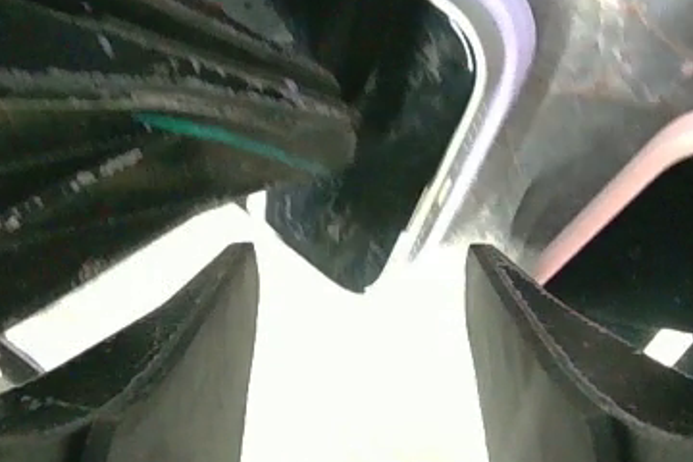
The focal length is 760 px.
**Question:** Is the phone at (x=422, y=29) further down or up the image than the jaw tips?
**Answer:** Up.

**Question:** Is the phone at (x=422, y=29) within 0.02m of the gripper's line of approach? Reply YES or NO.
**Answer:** NO.

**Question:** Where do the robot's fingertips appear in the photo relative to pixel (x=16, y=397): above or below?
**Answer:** Above.

